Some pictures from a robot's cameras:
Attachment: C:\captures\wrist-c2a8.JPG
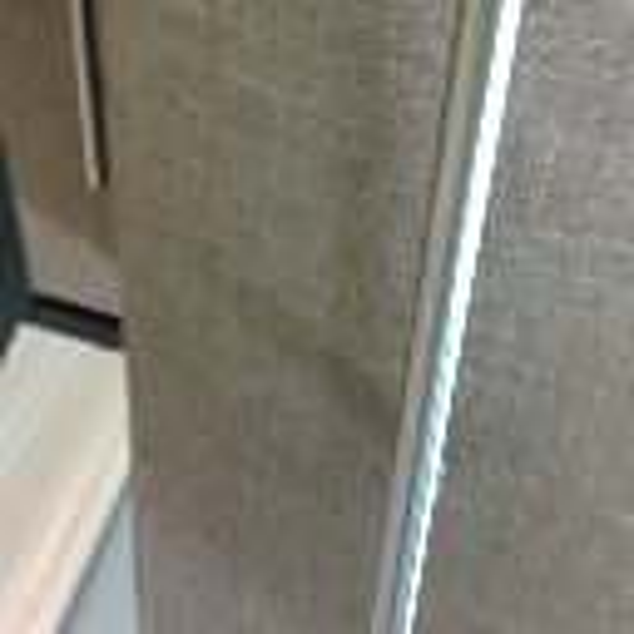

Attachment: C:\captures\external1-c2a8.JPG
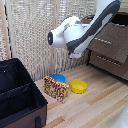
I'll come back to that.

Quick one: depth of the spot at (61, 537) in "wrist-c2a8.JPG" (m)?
0.643 meters
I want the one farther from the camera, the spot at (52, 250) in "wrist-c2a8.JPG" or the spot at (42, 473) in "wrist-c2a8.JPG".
The spot at (42, 473) in "wrist-c2a8.JPG"
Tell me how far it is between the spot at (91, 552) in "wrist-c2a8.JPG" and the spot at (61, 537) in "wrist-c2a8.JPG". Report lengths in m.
0.080 meters
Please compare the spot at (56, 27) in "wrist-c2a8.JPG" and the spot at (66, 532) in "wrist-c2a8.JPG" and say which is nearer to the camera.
The spot at (56, 27) in "wrist-c2a8.JPG"
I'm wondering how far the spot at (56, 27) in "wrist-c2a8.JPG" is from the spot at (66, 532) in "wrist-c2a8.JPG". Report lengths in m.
0.436 meters
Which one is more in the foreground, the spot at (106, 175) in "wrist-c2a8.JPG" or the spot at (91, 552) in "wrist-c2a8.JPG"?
The spot at (106, 175) in "wrist-c2a8.JPG"
